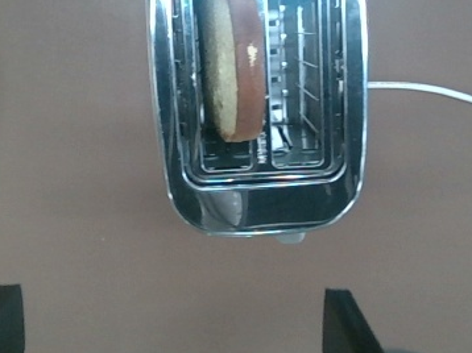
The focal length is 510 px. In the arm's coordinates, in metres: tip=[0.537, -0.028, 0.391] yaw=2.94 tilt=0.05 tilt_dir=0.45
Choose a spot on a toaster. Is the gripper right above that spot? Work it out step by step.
Toaster: at (294, 203)
Spot straight below the gripper: (206, 153)
Offset right in the image ~ 0.066 m
Offset up in the image ~ -0.037 m
Image right, in the arm's axes = (cos(yaw), sin(yaw)) = (cos(2.94), sin(2.94)) = (-0.980, 0.200)
Image up, in the arm's axes = (-sin(yaw), cos(yaw)) = (-0.200, -0.980)
Move = offset right * image right + offset up * image up = 0.066 * (-0.980, 0.200) + (-0.037) * (-0.200, -0.980) = (-0.057, 0.049) m
New position = tip + move = (0.537, -0.028) + (-0.057, 0.049) = (0.480, 0.021) m
Distance to move = sqrt((-0.057)**2 + 0.049**2) = 0.075 m
Lined up (within 0.02 m)? 0.075 >= 0.02, so no
